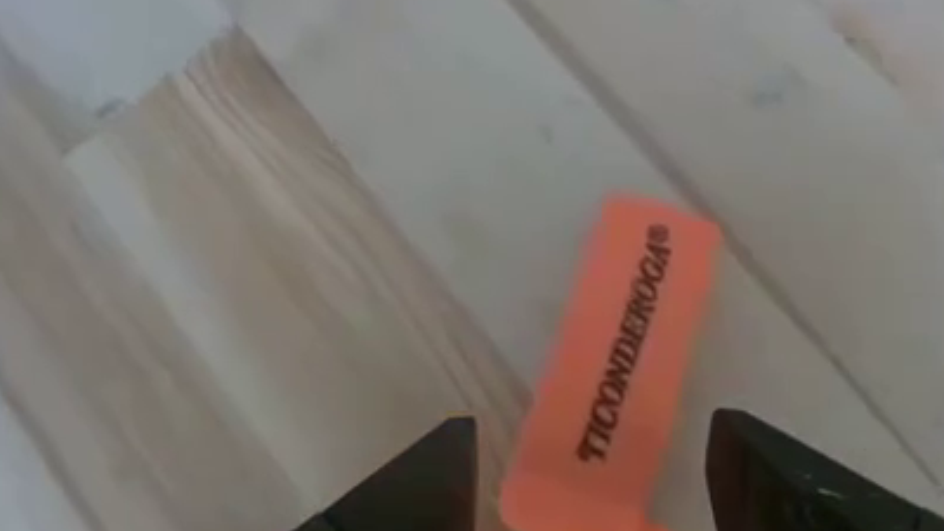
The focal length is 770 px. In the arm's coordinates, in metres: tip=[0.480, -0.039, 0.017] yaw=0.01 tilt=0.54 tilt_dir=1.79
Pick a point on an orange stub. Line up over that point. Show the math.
Orange stub: at (602, 416)
Where the gripper would land: (603, 448)
Offset right in the picture ~ 0.000 m
Offset up in the picture ~ 0.004 m
Picture right, in the arm's axes = (cos(yaw), sin(yaw)) = (cos(0.01), sin(0.01)) = (1.000, 0.010)
Picture up, in the arm's axes = (-sin(yaw), cos(yaw)) = (-0.010, 1.000)
Move = offset right * picture right + offset up * picture up = 0.000 * (1.000, 0.010) + 0.004 * (-0.010, 1.000) = (0.000, 0.004) m
New position = tip + move = (0.480, -0.039) + (0.000, 0.004) = (0.480, -0.035) m
Distance to move = sqrt(0.000**2 + 0.004**2) = 0.004 m
Lined up already (within 0.02 m)? 0.004 < 0.02, so yes
